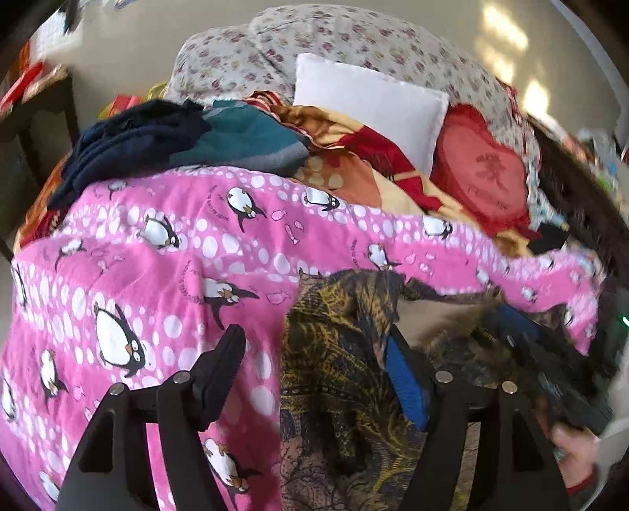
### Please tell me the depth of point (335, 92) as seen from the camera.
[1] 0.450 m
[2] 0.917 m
1

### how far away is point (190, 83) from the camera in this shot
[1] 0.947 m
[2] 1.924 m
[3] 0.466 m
3

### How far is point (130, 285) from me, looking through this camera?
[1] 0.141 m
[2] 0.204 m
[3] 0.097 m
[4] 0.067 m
1

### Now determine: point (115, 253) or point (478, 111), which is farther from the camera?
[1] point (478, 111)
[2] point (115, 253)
1

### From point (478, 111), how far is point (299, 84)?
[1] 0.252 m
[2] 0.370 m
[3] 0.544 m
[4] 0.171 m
3

